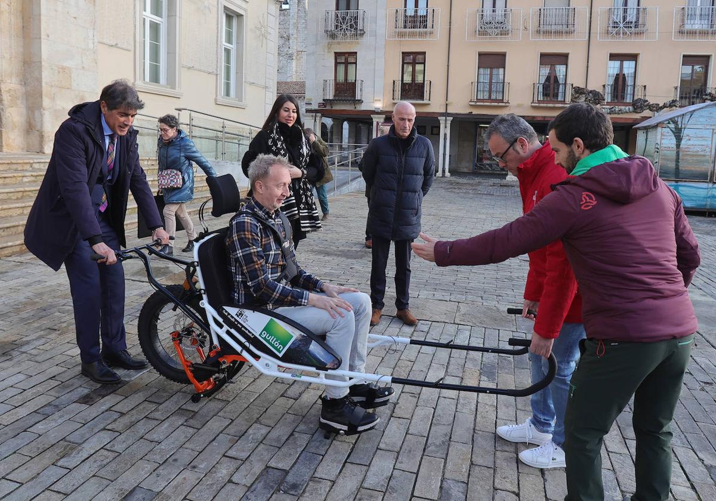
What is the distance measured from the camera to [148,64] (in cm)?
1453

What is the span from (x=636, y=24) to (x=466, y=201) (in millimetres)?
18293

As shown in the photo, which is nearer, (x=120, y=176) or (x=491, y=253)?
(x=491, y=253)

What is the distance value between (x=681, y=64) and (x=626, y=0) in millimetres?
4099

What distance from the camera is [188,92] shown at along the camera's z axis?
51.1 feet

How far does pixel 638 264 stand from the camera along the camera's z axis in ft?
7.48

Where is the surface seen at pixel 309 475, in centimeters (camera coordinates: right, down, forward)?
(-24, 111, 307)

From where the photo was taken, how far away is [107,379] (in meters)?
4.02

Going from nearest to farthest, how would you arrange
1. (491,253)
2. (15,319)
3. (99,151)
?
(491,253)
(99,151)
(15,319)

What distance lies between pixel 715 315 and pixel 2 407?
645cm

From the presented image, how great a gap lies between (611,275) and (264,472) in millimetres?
1896

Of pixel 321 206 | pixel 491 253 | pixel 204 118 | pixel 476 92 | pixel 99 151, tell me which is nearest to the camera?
pixel 491 253

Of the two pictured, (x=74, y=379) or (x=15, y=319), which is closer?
(x=74, y=379)

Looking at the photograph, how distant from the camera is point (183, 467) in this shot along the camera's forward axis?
10.1 ft

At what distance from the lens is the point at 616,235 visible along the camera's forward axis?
2.28 m

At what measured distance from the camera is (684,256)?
8.68 ft

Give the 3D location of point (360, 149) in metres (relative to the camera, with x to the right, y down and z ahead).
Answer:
(0.10, -3.92, 24.19)

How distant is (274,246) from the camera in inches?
141

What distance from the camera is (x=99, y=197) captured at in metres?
4.06

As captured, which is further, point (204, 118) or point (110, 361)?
point (204, 118)

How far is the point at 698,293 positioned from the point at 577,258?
6069 mm

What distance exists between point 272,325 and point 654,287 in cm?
191

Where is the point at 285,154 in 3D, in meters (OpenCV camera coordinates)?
(-0.62, -0.82, 5.33)
